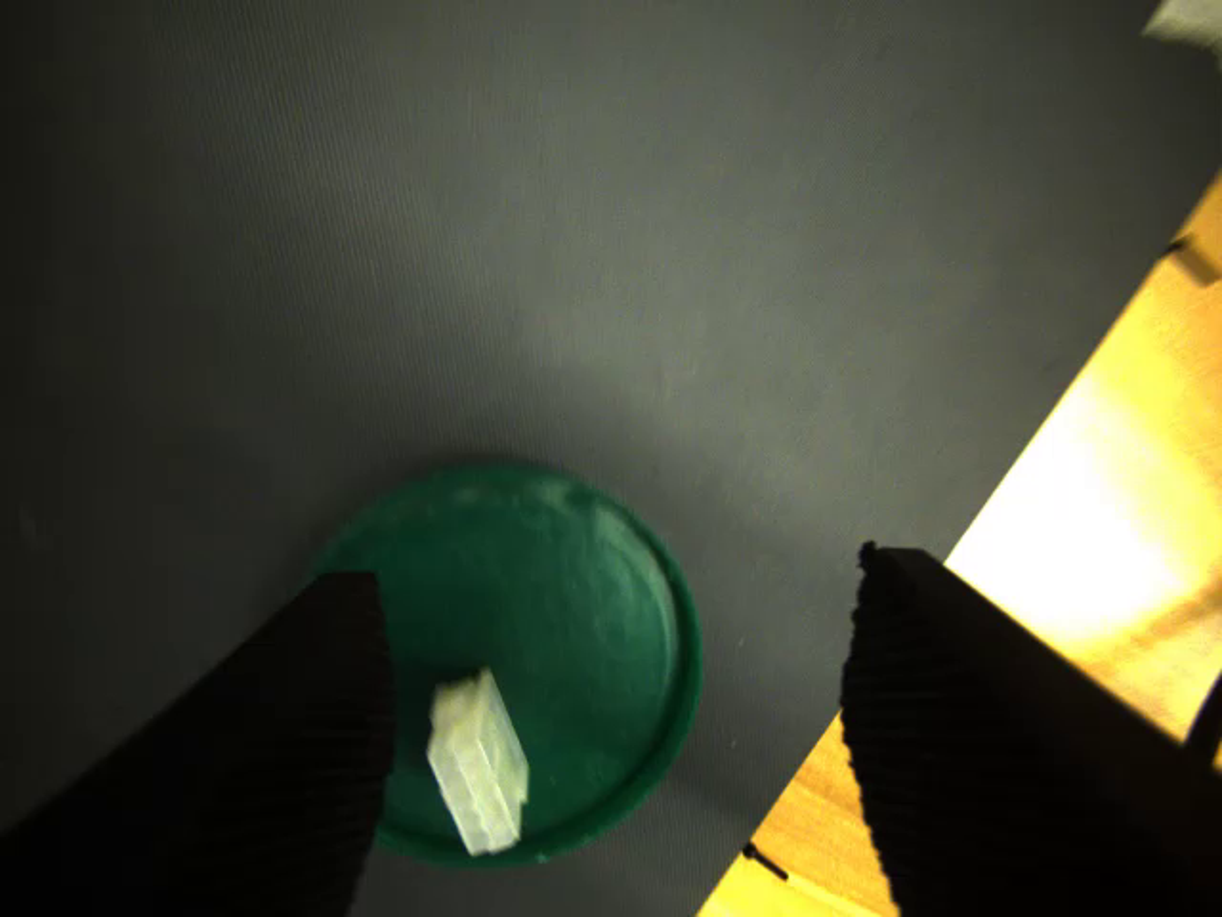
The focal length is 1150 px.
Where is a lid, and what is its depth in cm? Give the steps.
Location: (575, 593)
Endpoints: (477, 464), (564, 851)
Size in pixels = sqrt((564 - 477)**2 + (851 - 464)**2) = 397 px
Actual size ~ 7.6 cm
Depth = focal length * actual size / size in pixels = 1150 * 7.6 / 397 = 22.0 cm
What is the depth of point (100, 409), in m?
0.198
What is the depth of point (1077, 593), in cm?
23.3
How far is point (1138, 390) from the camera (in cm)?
22.4
